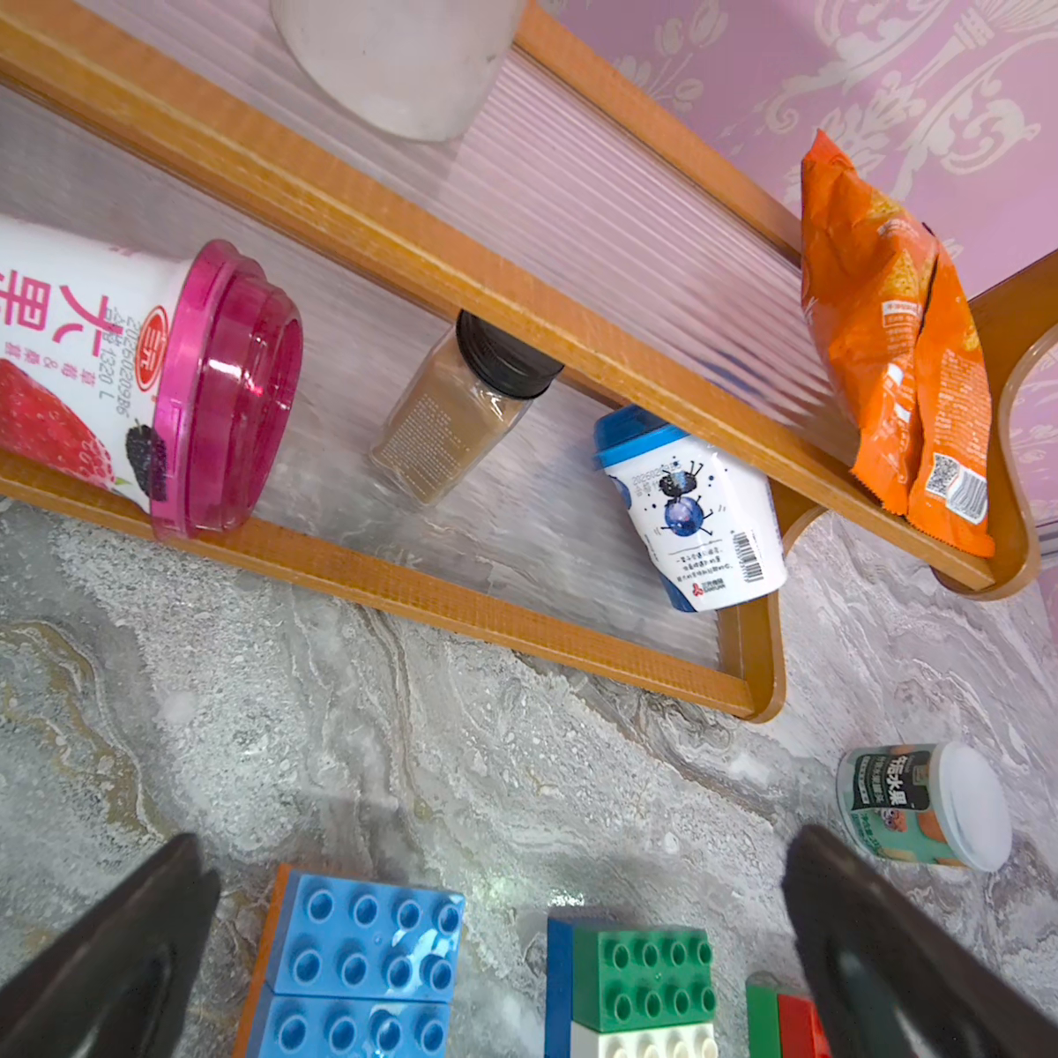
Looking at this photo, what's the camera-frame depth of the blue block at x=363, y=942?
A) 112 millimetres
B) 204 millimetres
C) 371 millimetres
B) 204 millimetres
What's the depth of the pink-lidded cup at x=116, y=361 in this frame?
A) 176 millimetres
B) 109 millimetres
A) 176 millimetres
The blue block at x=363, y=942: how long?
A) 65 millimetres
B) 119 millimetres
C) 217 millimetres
A) 65 millimetres
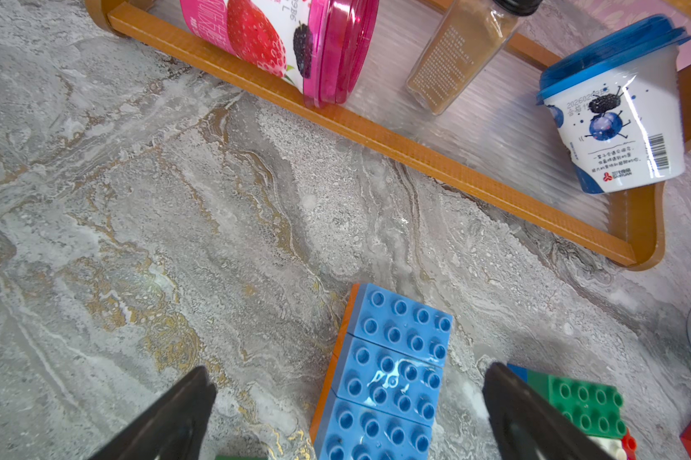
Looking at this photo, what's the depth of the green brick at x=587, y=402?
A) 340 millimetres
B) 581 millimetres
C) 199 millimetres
C) 199 millimetres
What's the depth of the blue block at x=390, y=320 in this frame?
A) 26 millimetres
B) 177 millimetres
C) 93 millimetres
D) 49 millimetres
B) 177 millimetres
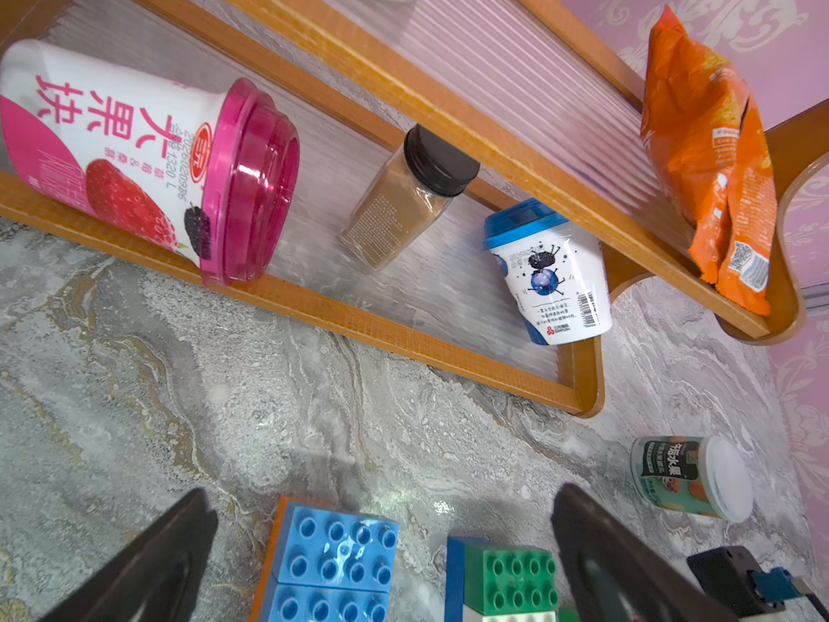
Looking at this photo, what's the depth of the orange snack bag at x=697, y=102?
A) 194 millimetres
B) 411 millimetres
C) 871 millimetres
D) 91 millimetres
A) 194 millimetres
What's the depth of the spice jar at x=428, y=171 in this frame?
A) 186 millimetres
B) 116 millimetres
A) 186 millimetres
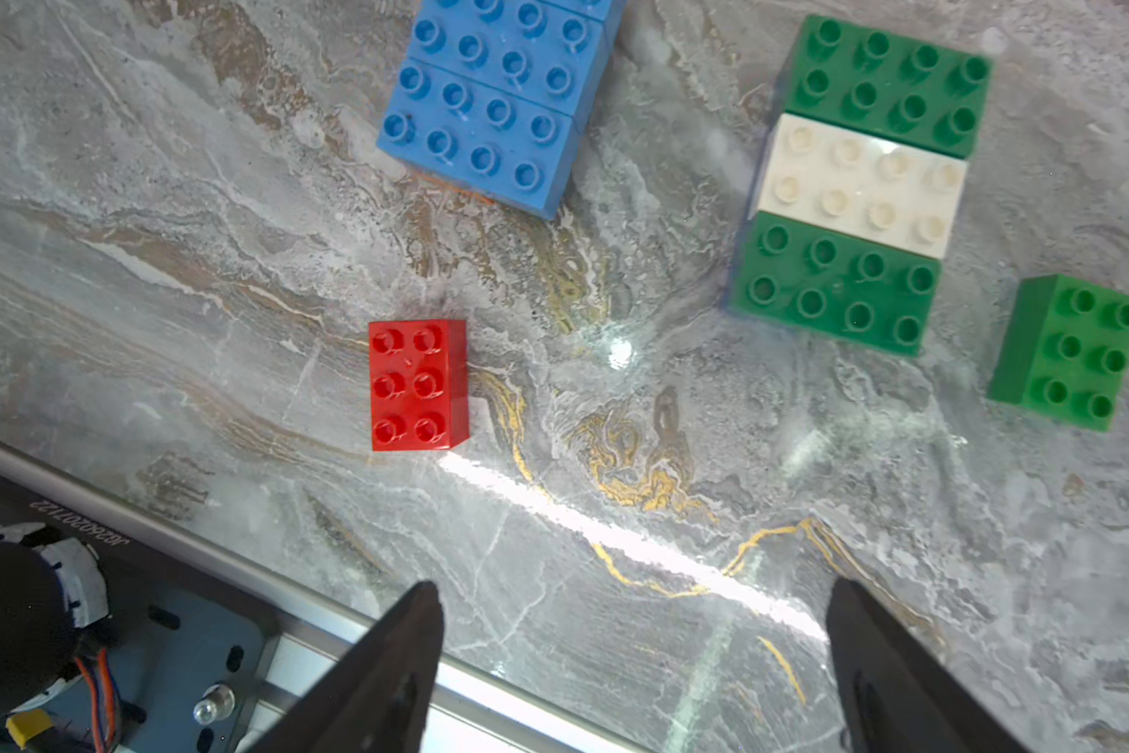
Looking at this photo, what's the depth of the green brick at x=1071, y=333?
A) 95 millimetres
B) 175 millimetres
B) 175 millimetres
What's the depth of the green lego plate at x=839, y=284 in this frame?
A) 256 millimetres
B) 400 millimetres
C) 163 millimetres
C) 163 millimetres
